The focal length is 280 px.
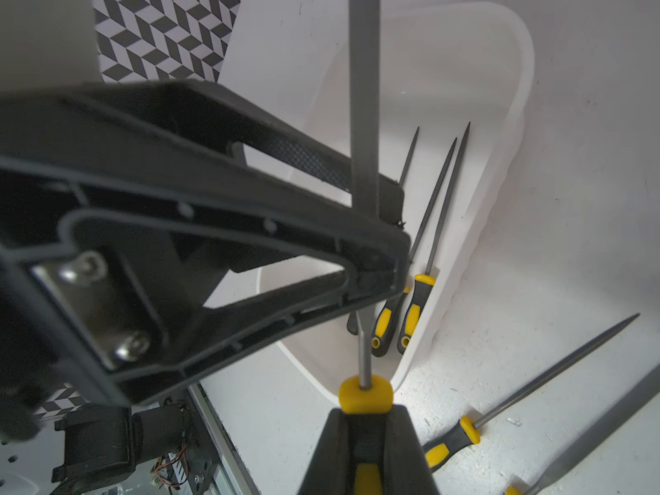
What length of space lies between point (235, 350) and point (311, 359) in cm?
13.9

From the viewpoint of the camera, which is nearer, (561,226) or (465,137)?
(561,226)

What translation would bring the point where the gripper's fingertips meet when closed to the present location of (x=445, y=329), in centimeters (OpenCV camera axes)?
(7.7, 0.4, 10.9)

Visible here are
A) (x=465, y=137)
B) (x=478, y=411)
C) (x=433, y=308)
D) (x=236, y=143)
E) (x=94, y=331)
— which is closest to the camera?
(x=94, y=331)

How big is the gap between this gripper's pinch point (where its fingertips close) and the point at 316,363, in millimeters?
115

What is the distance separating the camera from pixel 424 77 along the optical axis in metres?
0.233

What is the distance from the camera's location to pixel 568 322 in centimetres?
15.9

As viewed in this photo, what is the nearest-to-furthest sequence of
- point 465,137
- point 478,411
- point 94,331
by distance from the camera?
1. point 94,331
2. point 478,411
3. point 465,137

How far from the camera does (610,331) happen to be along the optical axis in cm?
14.7

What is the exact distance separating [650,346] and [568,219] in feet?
0.245

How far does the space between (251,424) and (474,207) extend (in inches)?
12.69

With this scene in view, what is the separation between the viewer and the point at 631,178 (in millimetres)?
151

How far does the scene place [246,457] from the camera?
0.318 m

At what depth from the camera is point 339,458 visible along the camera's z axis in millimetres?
65

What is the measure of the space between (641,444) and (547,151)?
163 mm

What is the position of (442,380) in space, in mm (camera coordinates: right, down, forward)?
(84, 92, 198)

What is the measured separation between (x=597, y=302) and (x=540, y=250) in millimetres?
39

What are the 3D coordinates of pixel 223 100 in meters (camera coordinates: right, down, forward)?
(-0.033, -0.043, 0.090)

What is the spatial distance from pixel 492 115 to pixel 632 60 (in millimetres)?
75

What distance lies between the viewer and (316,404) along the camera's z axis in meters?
0.268

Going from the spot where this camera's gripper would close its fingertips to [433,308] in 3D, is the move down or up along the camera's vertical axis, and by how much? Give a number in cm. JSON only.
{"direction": "up", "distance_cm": 2.0}

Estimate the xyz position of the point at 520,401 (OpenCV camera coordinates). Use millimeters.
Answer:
(121, 92, 168)

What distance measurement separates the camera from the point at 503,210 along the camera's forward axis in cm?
18.9

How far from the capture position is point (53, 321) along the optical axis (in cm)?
6.0

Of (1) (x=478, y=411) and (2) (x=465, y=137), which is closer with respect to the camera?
(1) (x=478, y=411)

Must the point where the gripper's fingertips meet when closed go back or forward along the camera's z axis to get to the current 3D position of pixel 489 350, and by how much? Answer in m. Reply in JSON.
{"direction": "forward", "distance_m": 0.090}

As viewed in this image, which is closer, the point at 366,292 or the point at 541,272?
the point at 366,292
